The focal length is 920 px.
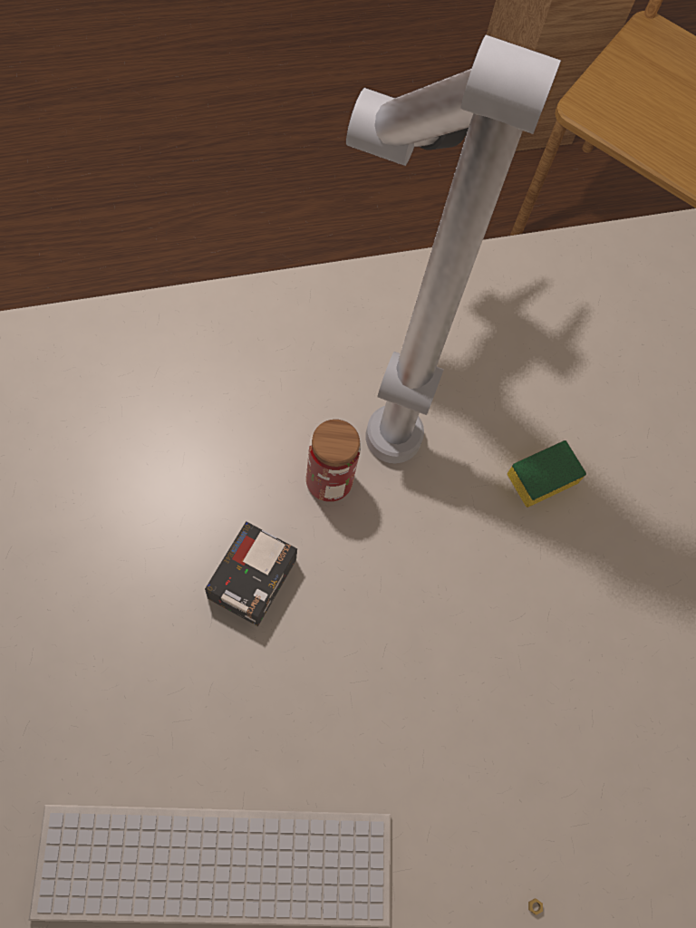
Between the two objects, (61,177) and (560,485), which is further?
(61,177)

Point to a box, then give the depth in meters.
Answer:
(251, 573), 1.227 meters

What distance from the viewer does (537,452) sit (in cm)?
134.7

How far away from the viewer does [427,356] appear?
3.680ft

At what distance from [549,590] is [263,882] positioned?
54.6 centimetres

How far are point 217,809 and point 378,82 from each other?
212.0 cm

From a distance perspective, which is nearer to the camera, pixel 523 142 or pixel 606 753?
pixel 606 753

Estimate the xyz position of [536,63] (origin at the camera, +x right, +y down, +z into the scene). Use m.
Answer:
(0.163, -0.345, 0.793)

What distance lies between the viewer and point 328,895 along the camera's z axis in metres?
1.127

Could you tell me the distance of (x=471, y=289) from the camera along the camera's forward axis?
4.884 ft

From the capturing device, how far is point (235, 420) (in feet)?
4.494

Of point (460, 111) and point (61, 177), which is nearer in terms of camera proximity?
point (460, 111)

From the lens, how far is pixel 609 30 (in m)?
2.207

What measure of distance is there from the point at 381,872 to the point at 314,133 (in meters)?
1.987

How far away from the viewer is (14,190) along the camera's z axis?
2382 millimetres

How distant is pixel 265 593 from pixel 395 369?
13.45 inches

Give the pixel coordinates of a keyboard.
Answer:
[212, 866]

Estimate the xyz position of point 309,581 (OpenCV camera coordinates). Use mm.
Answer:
(-54, 165, 1288)

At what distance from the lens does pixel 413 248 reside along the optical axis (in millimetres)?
2414
